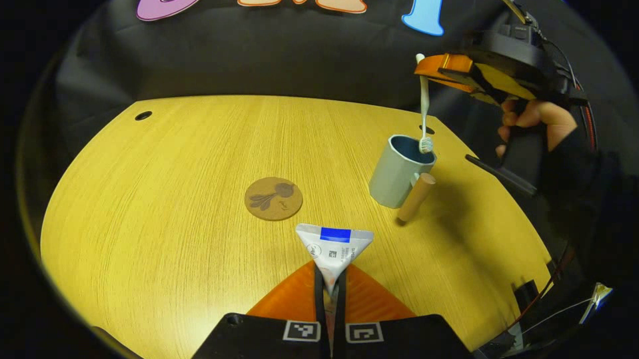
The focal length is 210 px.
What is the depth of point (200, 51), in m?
0.39
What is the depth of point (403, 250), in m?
0.26
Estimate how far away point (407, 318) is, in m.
0.07
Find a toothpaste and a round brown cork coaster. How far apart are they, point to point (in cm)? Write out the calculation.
Toothpaste: at (336, 246), depth ~ 12.9 cm
Round brown cork coaster: at (273, 196), depth ~ 27.8 cm
Gap across the image ~ 8.5 cm
Depth gap = 27.8 - 12.9 = 14.9 cm
Total distance = sqrt(gap across the image**2 + depth gap**2) = sqrt(8.5**2 + 14.9**2) = 17.2 cm
